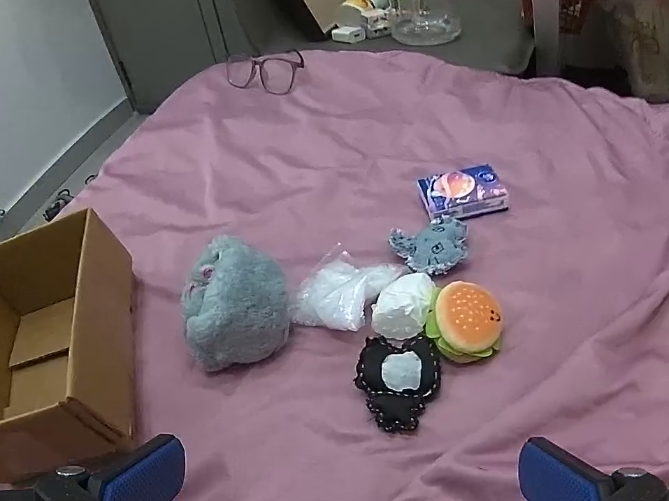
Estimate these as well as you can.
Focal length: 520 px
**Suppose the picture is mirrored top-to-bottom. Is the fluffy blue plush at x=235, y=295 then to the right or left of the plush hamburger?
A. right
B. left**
B

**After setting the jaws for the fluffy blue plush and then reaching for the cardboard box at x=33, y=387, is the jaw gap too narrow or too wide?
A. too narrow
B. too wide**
A

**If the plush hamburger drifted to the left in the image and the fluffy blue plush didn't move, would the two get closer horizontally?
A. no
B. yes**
B

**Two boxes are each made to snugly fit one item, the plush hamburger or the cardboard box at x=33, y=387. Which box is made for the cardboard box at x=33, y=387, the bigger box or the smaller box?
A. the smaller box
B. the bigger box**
B

